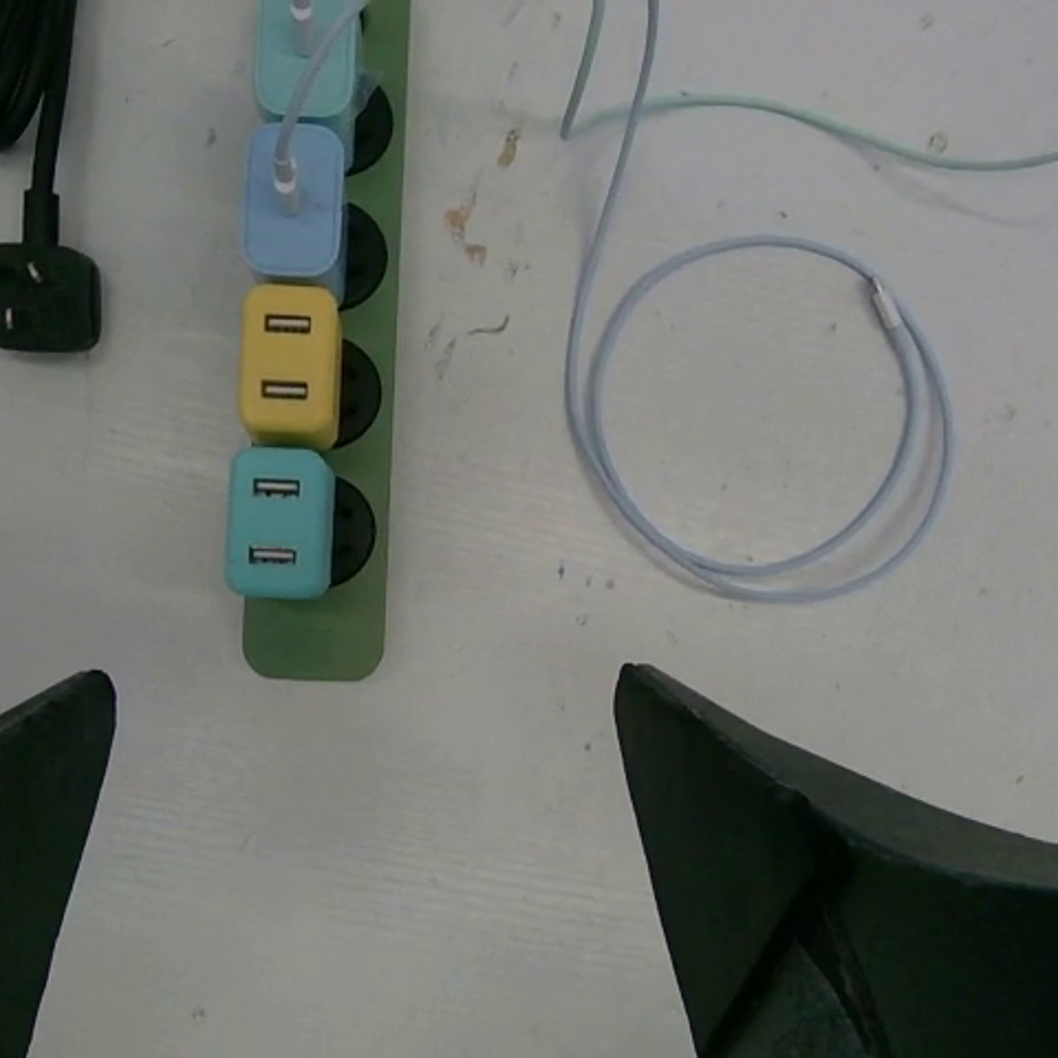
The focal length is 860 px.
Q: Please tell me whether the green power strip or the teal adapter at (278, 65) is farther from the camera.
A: the green power strip
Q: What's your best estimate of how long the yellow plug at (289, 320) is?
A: 0.042 meters
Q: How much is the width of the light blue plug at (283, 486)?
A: 0.027 meters
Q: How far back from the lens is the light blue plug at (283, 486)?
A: 0.228 meters
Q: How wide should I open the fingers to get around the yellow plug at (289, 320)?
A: 0.025 meters
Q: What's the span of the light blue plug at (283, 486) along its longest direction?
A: 0.039 meters
